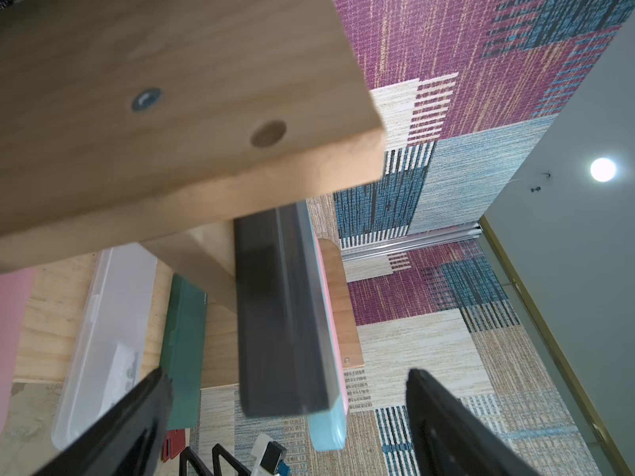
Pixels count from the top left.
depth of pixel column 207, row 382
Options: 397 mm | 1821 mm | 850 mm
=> 397 mm
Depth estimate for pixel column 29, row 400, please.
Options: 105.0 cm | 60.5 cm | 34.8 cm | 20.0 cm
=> 34.8 cm
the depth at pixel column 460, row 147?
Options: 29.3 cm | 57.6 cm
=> 57.6 cm
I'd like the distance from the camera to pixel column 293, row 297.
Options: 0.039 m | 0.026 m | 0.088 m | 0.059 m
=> 0.088 m
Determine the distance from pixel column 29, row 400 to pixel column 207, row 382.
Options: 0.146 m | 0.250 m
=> 0.250 m
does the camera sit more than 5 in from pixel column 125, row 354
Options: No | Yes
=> Yes
